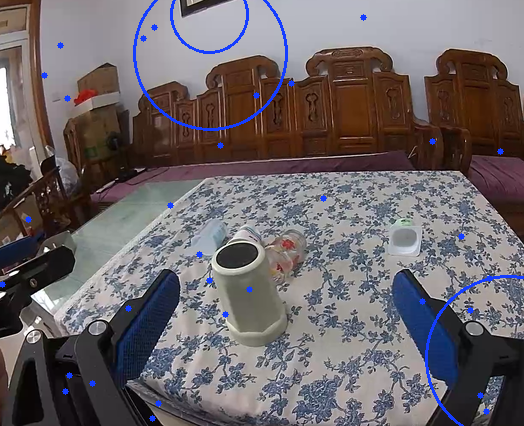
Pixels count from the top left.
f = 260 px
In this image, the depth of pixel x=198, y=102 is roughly 1.7 m.
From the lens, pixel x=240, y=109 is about 1.6 m away.
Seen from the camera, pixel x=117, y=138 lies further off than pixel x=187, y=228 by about 1.1 m.
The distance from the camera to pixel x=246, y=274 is 0.3 m.
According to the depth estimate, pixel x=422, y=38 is 1.1 m from the camera.
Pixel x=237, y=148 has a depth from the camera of 1.7 m.
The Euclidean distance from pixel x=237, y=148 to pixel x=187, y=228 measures 1.1 m.
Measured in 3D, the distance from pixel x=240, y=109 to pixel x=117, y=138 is 1.0 m.
